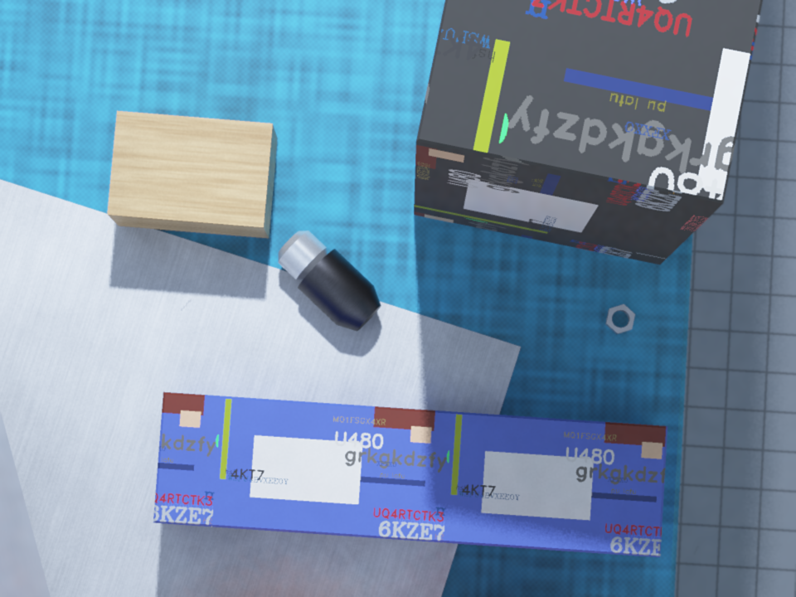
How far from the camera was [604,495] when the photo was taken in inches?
32.97

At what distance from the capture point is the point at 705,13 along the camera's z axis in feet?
2.337

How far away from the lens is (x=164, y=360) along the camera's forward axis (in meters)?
0.880

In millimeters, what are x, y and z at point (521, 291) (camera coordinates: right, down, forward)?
(46, -3, 883)

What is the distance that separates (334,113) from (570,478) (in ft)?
0.541

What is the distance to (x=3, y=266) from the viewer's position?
0.883m

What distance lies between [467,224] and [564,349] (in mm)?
59

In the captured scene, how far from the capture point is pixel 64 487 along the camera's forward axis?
87.6 cm

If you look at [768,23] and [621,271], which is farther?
[768,23]

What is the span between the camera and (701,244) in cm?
174.2

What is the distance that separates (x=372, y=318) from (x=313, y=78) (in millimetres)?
93

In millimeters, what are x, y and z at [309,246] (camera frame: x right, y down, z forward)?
(-32, -19, 866)

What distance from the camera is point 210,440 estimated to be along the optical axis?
839mm

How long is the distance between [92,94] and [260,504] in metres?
0.171

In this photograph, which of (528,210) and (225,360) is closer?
(528,210)

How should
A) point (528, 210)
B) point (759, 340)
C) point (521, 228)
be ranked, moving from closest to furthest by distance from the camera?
point (528, 210)
point (521, 228)
point (759, 340)

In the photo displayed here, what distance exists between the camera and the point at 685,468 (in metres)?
1.728
